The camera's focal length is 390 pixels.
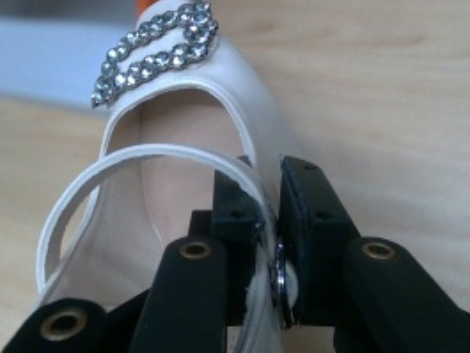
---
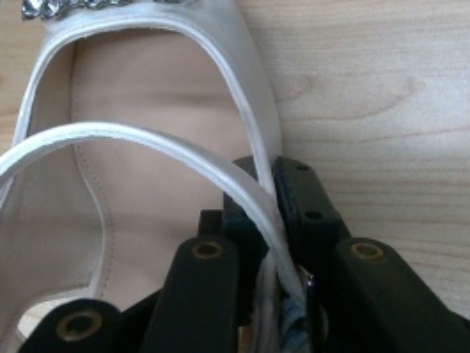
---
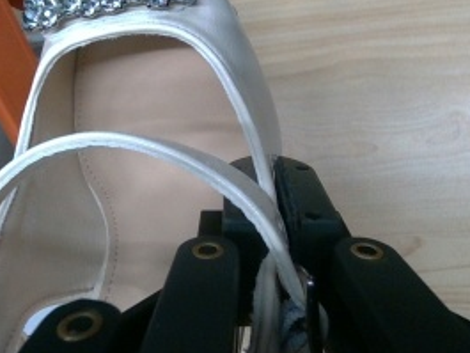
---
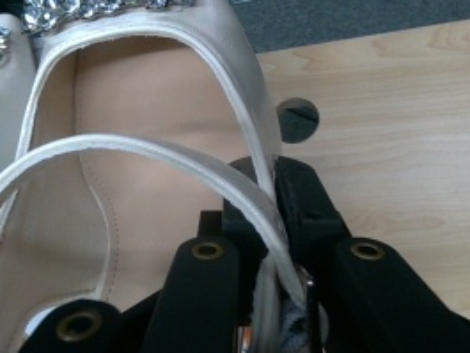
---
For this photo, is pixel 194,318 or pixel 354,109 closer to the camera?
Pixel 194,318

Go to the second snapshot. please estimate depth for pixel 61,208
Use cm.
13.1 cm

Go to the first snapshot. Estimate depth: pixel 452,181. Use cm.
17.8 cm

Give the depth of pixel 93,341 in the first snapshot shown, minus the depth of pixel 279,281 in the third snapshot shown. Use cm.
-2.6 cm

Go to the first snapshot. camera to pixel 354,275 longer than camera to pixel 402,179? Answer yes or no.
No

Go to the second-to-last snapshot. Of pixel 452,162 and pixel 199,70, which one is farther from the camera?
Pixel 452,162

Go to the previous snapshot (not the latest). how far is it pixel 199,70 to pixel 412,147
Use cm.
15.5 cm

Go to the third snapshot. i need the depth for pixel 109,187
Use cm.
15.4 cm

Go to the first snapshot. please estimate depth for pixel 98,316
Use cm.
6.1 cm

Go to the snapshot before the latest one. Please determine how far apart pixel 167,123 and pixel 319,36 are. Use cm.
16.9 cm

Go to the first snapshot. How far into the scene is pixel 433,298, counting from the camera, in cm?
6.1 cm

